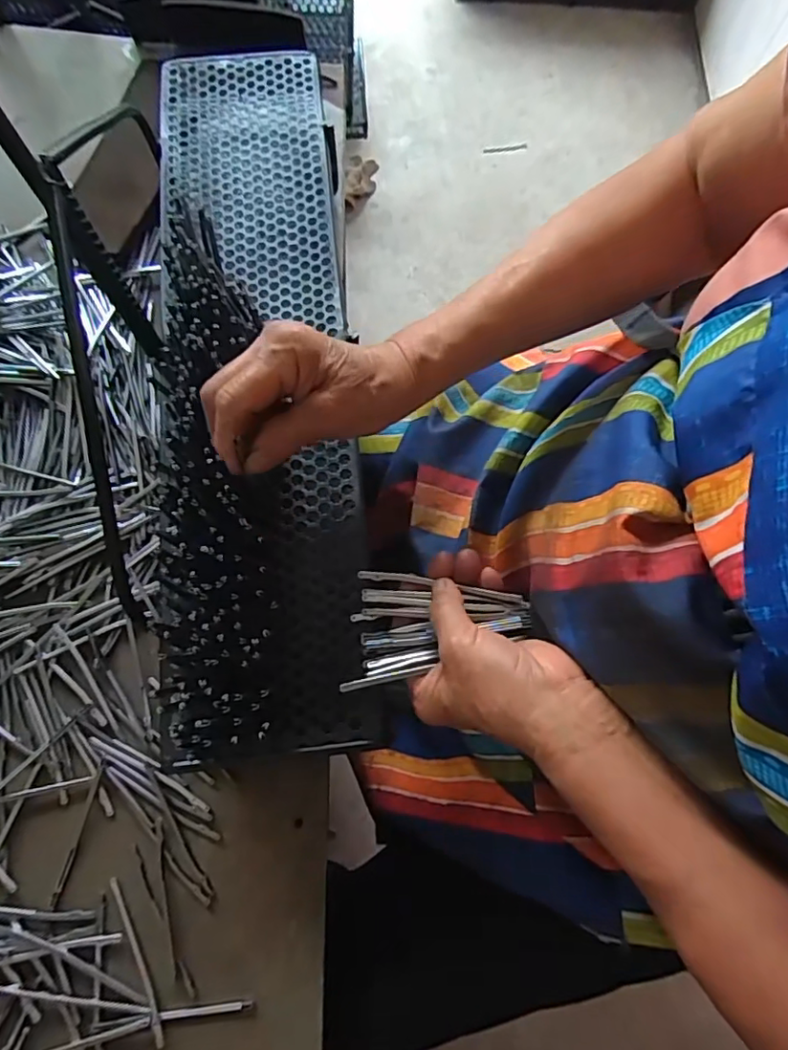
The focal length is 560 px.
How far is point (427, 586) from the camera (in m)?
0.36
